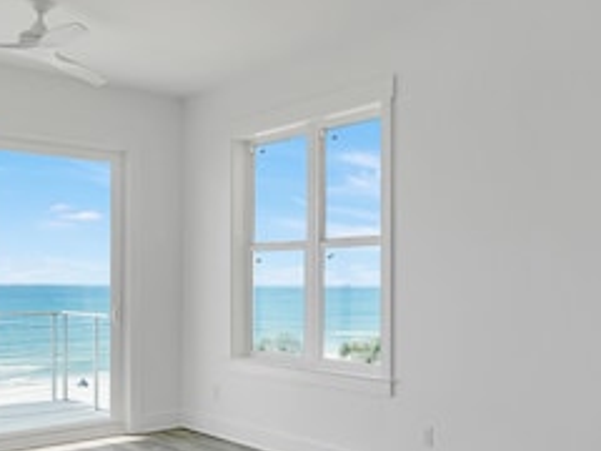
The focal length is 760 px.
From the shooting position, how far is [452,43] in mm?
4220

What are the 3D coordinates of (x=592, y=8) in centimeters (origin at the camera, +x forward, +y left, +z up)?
(350, -137, 101)

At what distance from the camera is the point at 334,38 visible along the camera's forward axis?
4.90m

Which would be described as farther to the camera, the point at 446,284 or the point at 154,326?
the point at 154,326

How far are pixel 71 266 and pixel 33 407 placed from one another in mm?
1427

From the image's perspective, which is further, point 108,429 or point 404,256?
point 108,429

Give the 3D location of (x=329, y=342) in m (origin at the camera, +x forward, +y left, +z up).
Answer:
(5.14, -0.21, -0.79)

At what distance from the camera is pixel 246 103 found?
588 cm

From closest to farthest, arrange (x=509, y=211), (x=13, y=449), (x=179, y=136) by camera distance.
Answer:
1. (x=509, y=211)
2. (x=13, y=449)
3. (x=179, y=136)

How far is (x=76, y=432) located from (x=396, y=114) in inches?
136

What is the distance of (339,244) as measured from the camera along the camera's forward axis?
16.6 ft

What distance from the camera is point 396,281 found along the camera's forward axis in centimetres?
451

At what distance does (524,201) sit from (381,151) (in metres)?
1.15

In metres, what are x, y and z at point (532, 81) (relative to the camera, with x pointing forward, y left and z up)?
(3.76, -1.17, 0.72)

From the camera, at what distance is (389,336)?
449 centimetres

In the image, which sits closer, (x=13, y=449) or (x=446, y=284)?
(x=446, y=284)

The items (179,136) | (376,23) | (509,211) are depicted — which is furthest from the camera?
(179,136)

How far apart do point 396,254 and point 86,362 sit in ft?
10.6

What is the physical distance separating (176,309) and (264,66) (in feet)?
7.16

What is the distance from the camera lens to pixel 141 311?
634cm

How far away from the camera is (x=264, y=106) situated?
18.7 ft

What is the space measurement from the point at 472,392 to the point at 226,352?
2.48 metres

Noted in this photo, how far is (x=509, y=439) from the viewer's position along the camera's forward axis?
3731mm
